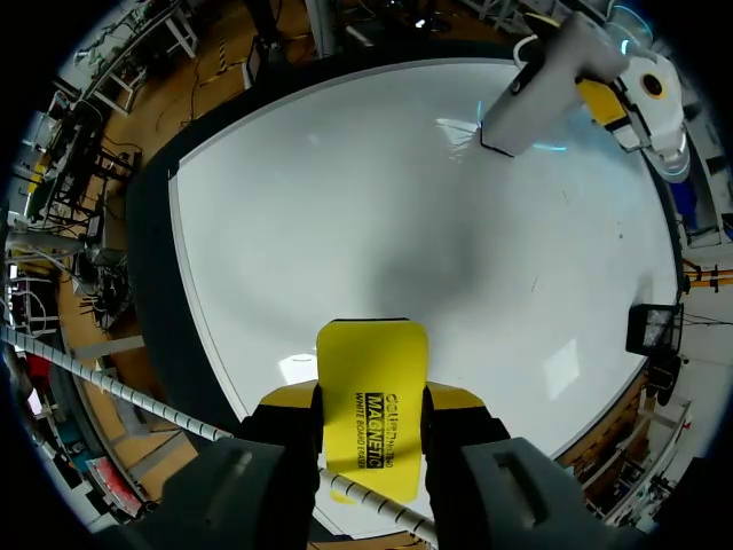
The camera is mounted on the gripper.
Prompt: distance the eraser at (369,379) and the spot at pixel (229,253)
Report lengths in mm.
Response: In the real scene, the eraser at (369,379) and the spot at pixel (229,253) are separated by 197 millimetres, point to point.

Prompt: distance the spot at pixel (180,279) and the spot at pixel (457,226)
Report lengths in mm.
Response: In the real scene, the spot at pixel (180,279) and the spot at pixel (457,226) are separated by 303 millimetres, point to point.

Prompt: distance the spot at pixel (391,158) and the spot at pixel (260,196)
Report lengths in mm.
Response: In the real scene, the spot at pixel (391,158) and the spot at pixel (260,196) are separated by 135 millimetres, point to point.

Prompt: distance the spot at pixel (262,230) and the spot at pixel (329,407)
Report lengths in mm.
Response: In the real scene, the spot at pixel (262,230) and the spot at pixel (329,407) are separated by 180 millimetres, point to point.

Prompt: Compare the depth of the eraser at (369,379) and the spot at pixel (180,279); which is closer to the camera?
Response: Between the eraser at (369,379) and the spot at pixel (180,279), the one closer to the camera is the eraser at (369,379).

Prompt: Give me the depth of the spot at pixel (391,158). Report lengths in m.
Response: The spot at pixel (391,158) appears at a camera distance of 0.214 metres.

